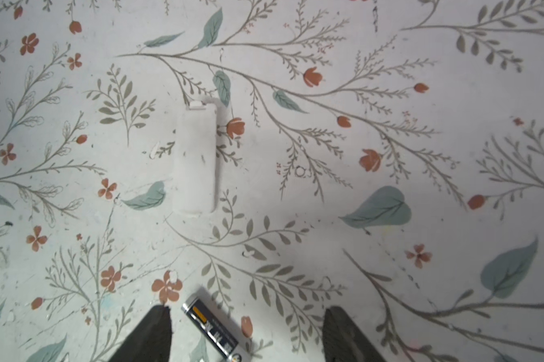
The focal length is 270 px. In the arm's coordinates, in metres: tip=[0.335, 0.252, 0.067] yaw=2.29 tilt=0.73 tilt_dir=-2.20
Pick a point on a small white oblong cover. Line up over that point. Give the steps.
Small white oblong cover: pixel (197, 158)
Spot straight below the gripper: (263, 293)
Error right in the image ≈ -0.035 m
Error up in the image ≈ 0.068 m
Image right, in the arm's axes = (cos(yaw), sin(yaw)) = (cos(2.29), sin(2.29)) = (-0.659, 0.752)
Image up, in the arm's axes = (-sin(yaw), cos(yaw)) = (-0.752, -0.659)
Move = error right × image right + error up × image up = -0.035 × (-0.659, 0.752) + 0.068 × (-0.752, -0.659) = (-0.028, -0.071) m
Target = tip + move = (0.335, 0.252) + (-0.028, -0.071) = (0.307, 0.181) m
Length of the move = √((-0.028)² + (-0.071)²) = 0.076 m
Already lined up (within 0.02 m)? 0.076 ≥ 0.02, so no
